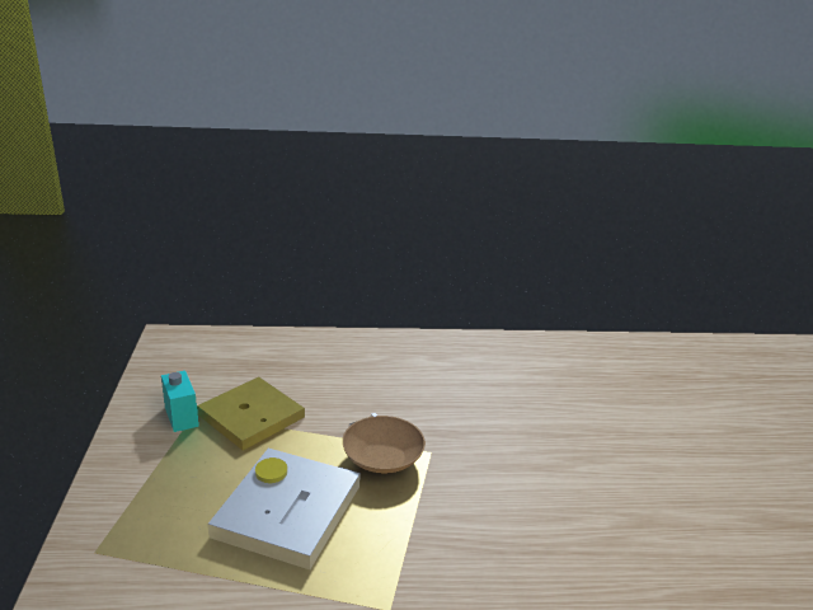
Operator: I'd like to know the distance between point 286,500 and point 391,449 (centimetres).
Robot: 18.3 centimetres
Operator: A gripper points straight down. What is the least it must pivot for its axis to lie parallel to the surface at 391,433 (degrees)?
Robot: 50°
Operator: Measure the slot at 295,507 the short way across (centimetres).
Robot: 1.3 centimetres
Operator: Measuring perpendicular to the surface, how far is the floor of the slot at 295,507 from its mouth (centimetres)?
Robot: 0.8 centimetres
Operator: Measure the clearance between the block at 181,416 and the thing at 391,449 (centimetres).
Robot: 21.8 centimetres
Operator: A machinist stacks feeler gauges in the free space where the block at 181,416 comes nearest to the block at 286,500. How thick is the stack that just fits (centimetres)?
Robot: 13.2 centimetres
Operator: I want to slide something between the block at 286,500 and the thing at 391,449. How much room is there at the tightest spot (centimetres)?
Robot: 0.9 centimetres
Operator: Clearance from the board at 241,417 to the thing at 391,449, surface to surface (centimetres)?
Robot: 9.3 centimetres
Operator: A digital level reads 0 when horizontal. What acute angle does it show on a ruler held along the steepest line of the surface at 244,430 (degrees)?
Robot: 1°
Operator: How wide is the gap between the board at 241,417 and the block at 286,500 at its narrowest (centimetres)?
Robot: 4.2 centimetres
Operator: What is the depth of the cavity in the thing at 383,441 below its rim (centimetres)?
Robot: 2.7 centimetres
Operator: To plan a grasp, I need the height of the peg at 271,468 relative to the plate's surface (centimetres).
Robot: 0.7 centimetres
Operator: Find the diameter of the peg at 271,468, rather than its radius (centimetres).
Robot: 4.2 centimetres
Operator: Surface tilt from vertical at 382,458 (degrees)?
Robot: 90°
